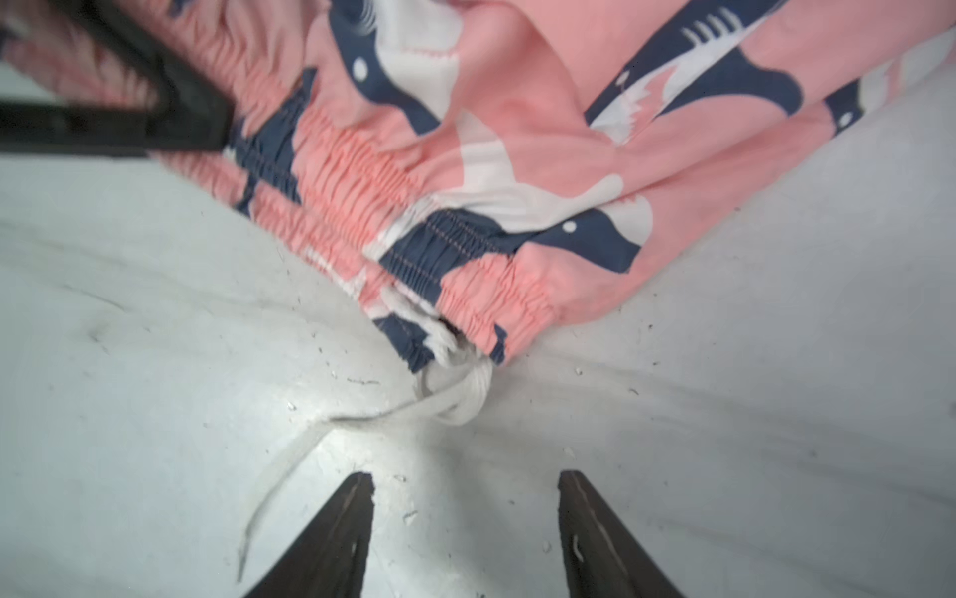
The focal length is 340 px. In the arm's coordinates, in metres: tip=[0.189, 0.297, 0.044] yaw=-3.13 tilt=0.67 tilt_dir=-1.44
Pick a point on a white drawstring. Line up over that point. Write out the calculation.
White drawstring: at (454, 401)
Going straight down, the gripper lands at: (479, 462)
Offset right in the image ≈ -0.009 m
Offset up in the image ≈ 0.021 m
Image right, in the arm's axes = (cos(yaw), sin(yaw)) = (cos(-3.13), sin(-3.13)) = (-1.000, -0.012)
Image up, in the arm's axes = (-sin(yaw), cos(yaw)) = (0.012, -1.000)
Move = offset right · image right + offset up · image up = -0.009 · (-1.000, -0.012) + 0.021 · (0.012, -1.000) = (0.009, -0.021) m
Goal = tip + move = (0.189, 0.297) + (0.009, -0.021) = (0.198, 0.276) m
Length of the move = √(0.009² + (-0.021)²) = 0.023 m
Lined up before the move (within 0.02 m)? 0.023 ≥ 0.02, so no
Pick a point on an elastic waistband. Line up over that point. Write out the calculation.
Elastic waistband: at (362, 171)
Going straight down, the gripper lands at: (479, 462)
Offset right in the image ≈ -0.036 m
Offset up in the image ≈ 0.091 m
Image right, in the arm's axes = (cos(yaw), sin(yaw)) = (cos(-3.13), sin(-3.13)) = (-1.000, -0.012)
Image up, in the arm's axes = (-sin(yaw), cos(yaw)) = (0.012, -1.000)
Move = offset right · image right + offset up · image up = -0.036 · (-1.000, -0.012) + 0.091 · (0.012, -1.000) = (0.037, -0.091) m
Goal = tip + move = (0.189, 0.297) + (0.037, -0.091) = (0.226, 0.206) m
Length of the move = √(0.037² + (-0.091)²) = 0.098 m
Lined up before the move (within 0.02 m)? 0.098 ≥ 0.02, so no
